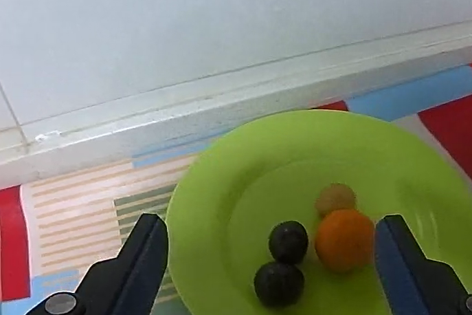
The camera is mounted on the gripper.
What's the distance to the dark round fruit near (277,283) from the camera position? 0.231 m
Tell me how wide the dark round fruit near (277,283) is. 0.030 m
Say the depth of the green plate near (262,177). 0.319 m
